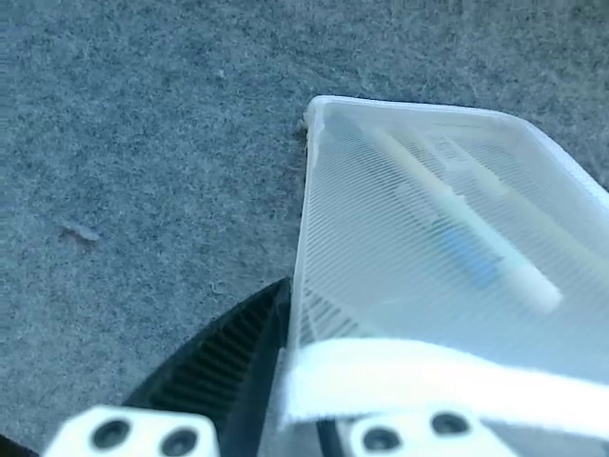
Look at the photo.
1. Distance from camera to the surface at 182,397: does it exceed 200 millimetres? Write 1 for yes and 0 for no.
0
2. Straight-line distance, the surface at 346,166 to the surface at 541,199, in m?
0.114
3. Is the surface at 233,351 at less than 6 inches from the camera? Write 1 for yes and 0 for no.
1
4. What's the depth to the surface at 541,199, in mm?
249
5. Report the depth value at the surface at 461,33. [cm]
26.3
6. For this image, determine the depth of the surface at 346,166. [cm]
24.5
